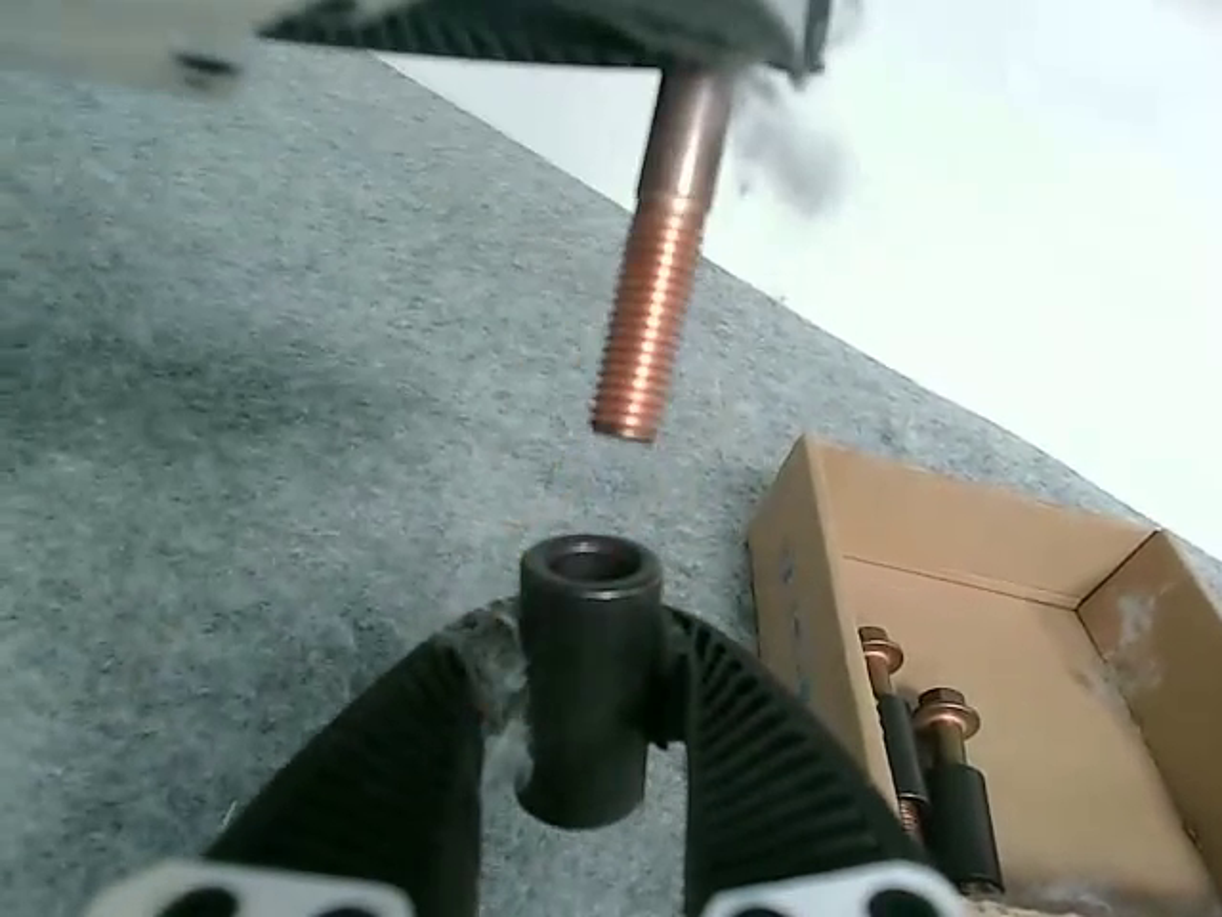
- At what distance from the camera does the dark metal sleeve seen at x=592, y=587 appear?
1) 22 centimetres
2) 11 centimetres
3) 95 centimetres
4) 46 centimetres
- 2) 11 centimetres
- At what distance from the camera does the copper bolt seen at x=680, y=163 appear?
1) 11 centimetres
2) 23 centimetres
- 1) 11 centimetres
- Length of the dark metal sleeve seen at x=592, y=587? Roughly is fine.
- 4 centimetres
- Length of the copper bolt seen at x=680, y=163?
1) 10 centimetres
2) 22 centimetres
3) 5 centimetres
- 3) 5 centimetres
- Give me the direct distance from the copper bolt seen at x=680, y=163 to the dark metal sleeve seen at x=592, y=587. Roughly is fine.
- 6 centimetres
